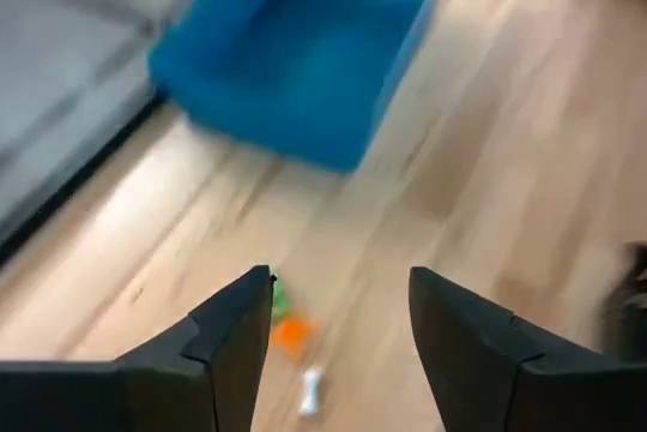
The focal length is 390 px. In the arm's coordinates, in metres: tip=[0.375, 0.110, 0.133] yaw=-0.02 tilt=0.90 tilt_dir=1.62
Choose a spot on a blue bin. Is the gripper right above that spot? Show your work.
Blue bin: at (280, 70)
Where the gripper would land: (347, 377)
Error right in the picture ≈ -0.051 m
Error up in the picture ≈ 0.281 m
Picture right, in the arm's axes = (cos(yaw), sin(yaw)) = (cos(-0.02), sin(-0.02)) = (1.000, -0.020)
Picture up, in the arm's axes = (-sin(yaw), cos(yaw)) = (0.020, 1.000)
Move = error right × picture right + error up × picture up = -0.051 × (1.000, -0.020) + 0.281 × (0.020, 1.000) = (-0.045, 0.282) m
Goal = tip + move = (0.375, 0.110) + (-0.045, 0.282) = (0.330, 0.392) m
Length of the move = √((-0.045)² + 0.282²) = 0.286 m
Lined up (within 0.02 m)? 0.286 ≥ 0.02, so no
